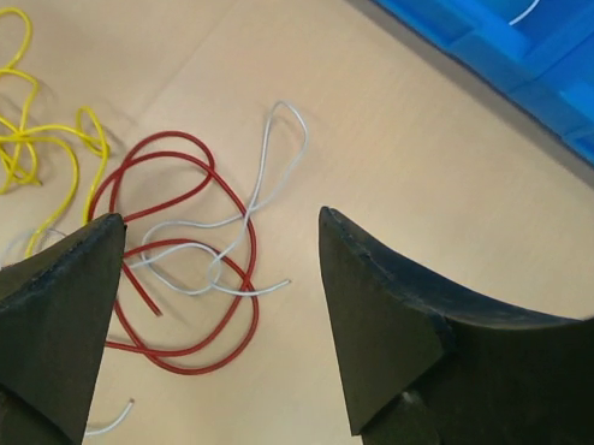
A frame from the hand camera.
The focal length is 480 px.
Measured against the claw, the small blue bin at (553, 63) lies right.
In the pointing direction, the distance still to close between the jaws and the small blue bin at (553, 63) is 106 millimeters.
